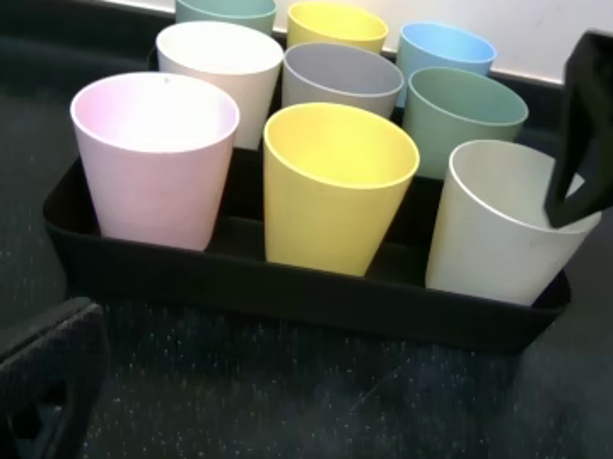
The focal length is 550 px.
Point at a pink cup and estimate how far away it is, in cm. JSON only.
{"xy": [156, 118], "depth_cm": 29.5}
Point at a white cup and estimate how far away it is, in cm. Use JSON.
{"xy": [501, 251], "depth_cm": 25.2}
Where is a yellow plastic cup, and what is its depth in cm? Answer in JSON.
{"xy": [342, 156], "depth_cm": 31.1}
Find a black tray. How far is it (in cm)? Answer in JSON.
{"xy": [221, 277], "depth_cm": 26.5}
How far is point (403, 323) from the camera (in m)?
0.286
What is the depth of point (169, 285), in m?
0.269
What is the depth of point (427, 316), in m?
0.282
